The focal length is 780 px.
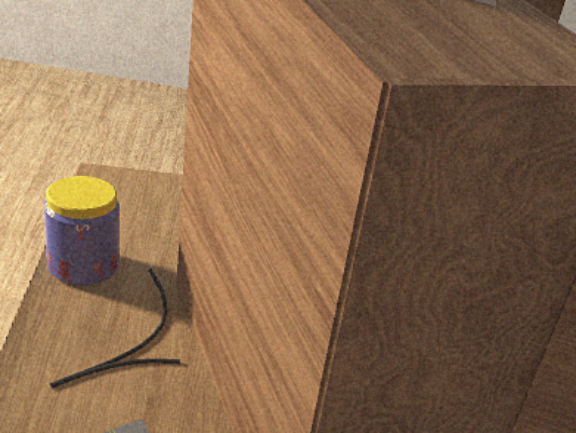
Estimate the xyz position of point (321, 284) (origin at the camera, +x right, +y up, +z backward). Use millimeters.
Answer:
(26, -52, -599)

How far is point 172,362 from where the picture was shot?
0.952m

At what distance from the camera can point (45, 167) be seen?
2.564m

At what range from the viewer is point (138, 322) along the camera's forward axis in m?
1.009

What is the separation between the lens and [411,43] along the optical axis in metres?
0.547

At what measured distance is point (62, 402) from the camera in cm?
88.6

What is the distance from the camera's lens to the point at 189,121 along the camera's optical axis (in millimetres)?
932

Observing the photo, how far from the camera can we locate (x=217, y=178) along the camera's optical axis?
843 millimetres

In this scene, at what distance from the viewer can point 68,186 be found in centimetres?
103.3

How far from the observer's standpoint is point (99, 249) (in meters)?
1.031
